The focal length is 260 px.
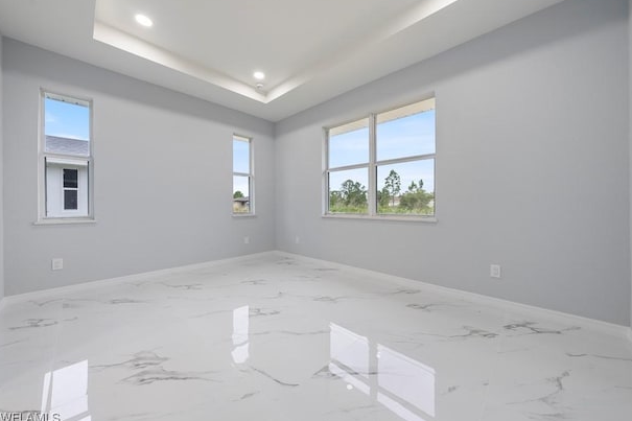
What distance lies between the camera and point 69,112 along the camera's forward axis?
3.25 metres

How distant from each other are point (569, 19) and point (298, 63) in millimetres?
2822

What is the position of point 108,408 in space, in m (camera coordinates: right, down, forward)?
(-1.00, 0.96, 1.29)

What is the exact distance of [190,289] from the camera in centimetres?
316

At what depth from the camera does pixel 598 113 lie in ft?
6.66

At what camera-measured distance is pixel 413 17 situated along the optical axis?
250 centimetres

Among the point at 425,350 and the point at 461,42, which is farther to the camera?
the point at 461,42

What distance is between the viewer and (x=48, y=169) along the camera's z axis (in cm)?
306

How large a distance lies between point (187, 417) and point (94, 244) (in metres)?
3.04

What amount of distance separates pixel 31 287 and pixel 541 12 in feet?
19.0

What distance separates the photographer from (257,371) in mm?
1591

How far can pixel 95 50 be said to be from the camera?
2963mm

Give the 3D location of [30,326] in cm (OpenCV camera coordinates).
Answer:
(-234, 95, 220)

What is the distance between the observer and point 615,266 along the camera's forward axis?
1.98m

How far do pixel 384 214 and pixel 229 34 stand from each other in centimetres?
296

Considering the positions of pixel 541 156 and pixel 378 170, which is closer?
pixel 541 156

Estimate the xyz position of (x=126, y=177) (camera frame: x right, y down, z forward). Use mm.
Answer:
(-2544, -454, 3554)

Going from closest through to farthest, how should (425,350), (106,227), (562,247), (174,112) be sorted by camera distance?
1. (425,350)
2. (562,247)
3. (106,227)
4. (174,112)

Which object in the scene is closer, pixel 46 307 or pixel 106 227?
pixel 46 307

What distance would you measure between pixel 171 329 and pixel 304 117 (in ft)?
12.8

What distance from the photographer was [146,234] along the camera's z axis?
147 inches

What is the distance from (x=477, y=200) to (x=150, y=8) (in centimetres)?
385

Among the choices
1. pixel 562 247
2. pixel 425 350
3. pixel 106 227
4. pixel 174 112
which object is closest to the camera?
pixel 425 350
